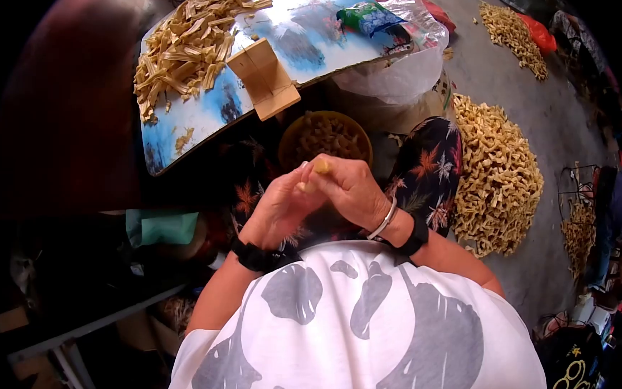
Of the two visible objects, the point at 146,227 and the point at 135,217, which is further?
the point at 135,217

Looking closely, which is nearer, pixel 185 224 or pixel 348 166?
pixel 348 166

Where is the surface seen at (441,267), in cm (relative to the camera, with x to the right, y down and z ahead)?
(18.0, 9.6, 25.1)

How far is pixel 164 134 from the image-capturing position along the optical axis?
378mm

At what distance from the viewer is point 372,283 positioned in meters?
0.224

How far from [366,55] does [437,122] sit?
215 millimetres

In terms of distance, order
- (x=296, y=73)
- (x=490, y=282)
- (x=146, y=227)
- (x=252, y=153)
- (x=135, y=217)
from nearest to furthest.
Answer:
(x=490, y=282), (x=296, y=73), (x=252, y=153), (x=146, y=227), (x=135, y=217)

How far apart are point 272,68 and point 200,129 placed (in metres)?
0.169

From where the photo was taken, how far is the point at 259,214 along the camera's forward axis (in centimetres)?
31.4

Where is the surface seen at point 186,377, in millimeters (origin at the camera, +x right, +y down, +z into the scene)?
(-132, 185, 141)

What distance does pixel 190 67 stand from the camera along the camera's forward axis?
34.9 centimetres

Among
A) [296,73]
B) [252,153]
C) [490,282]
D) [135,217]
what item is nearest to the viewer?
[490,282]

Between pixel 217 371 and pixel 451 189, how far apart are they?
0.483 metres

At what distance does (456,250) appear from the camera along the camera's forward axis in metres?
0.252

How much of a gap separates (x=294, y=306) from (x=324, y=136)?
458 mm

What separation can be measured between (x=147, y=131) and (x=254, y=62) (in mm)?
297

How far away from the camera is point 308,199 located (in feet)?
1.196

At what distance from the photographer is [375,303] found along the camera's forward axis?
0.194 meters

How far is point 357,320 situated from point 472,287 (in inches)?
5.39

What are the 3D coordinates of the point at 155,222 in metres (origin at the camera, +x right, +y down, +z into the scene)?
(-0.474, 0.072, 0.546)

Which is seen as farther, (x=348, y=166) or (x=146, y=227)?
(x=146, y=227)

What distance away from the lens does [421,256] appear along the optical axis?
10.36 inches

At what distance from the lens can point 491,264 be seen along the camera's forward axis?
656mm
